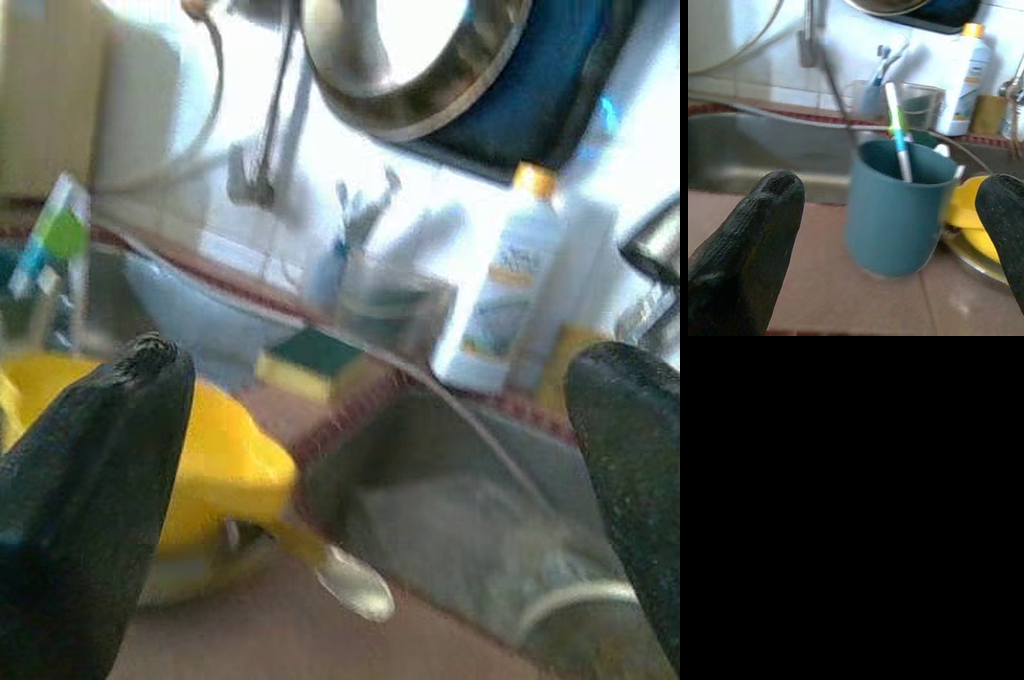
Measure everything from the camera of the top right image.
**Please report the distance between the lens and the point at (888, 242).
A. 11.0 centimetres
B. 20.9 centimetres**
B

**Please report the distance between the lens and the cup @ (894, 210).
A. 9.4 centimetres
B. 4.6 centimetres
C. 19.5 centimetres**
C

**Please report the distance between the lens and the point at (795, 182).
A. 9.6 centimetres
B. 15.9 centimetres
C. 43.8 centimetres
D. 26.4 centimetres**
A

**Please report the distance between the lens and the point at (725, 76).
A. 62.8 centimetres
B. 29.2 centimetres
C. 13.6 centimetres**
A

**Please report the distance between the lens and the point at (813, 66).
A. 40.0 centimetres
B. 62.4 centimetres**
B

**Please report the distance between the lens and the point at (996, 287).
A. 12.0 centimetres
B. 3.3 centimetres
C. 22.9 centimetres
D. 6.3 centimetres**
C

